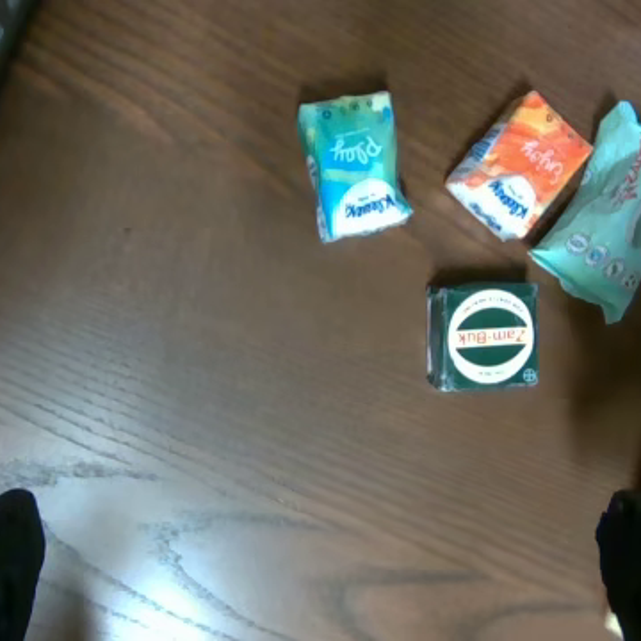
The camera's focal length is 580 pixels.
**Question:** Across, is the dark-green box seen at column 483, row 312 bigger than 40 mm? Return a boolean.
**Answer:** true

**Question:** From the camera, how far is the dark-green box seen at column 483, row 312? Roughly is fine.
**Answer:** 13 in

